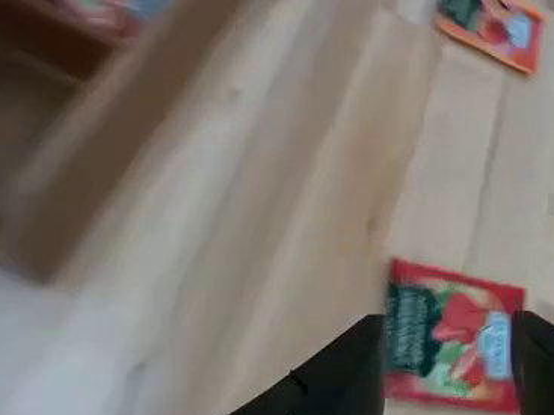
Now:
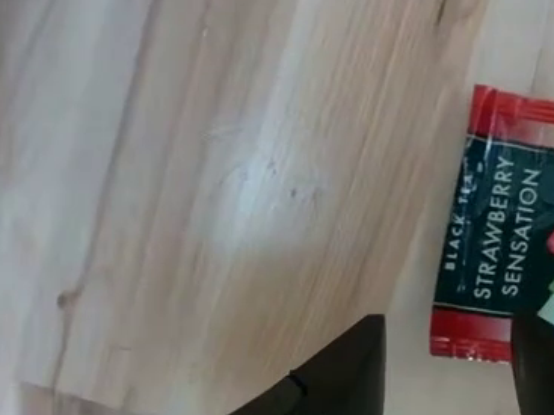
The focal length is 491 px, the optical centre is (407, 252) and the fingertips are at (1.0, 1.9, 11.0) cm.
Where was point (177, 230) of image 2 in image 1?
[221, 328]
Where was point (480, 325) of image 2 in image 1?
[405, 378]
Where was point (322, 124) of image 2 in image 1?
[310, 276]
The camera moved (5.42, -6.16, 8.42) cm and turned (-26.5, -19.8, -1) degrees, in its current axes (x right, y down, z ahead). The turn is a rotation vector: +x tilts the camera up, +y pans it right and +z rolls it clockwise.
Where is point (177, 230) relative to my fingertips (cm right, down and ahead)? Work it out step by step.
Same point in image 1: (221, 328)
Lens distortion: small
With the camera's turn undone = (221, 328) rotated by (26.5, 19.8, 1) degrees = (399, 94)
Shift in x = 399 − 177 = 222 px
Pixels from centre = 399 − 407 = -8 px
Depth = (focal length × move right − pixels from centre × move ahead) ÷ shift = (491 × 5.42 − (-8) × 8.42) ÷ 222 = (2661.22 − (-67.36)) ÷ 222 = 2728.58 ÷ 222 = 12.3 cm
Right of the camera = (x − centre x) × depth ÷ focal length = (177 − 407) × 12.3 ÷ 491 = -5.8 cm
Down from the camera = (y − centre y) × depth ÷ focal length = (230 − 252) × 12.3 ÷ 491 = -0.6 cm
Offset = (right, down, depth) − fingertips = (-5.8, -0.6, 12.3) − (1.0, 1.9, 11.0) = (-6.8, -2.5, 1.3) cm
Between the fingers? no
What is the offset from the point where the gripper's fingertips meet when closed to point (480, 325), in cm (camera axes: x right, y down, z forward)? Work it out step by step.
Same point in image 1: (405, 378)
Lens distortion: small
With the camera's turn undone = (405, 378) rotated by (26.5, 19.8, 1) degrees = (584, 146)
Shift in y = 146 − 325 = -179 px
Pixels from centre = 146 − 252 = -106 px
Depth = (focal length × move down − pixels from centre × move ahead) ÷ shift = (491 × (-6.16) − (-106) × 8.42) ÷ (-179) = (-3024.56 − (-892.52)) ÷ (-179) = -2132.04 ÷ (-179) = 11.9 cm
Right of the camera = (x − centre x) × depth ÷ focal length = (480 − 407) × 11.9 ÷ 491 = 1.8 cm
Down from the camera = (y − centre y) × depth ÷ focal length = (325 − 252) × 11.9 ÷ 491 = 1.8 cm
Offset = (right, down, depth) − fingertips = (1.8, 1.8, 11.9) − (1.0, 1.9, 11.0) = (0.8, -0.1, 0.9) cm
Between the fingers? maybe
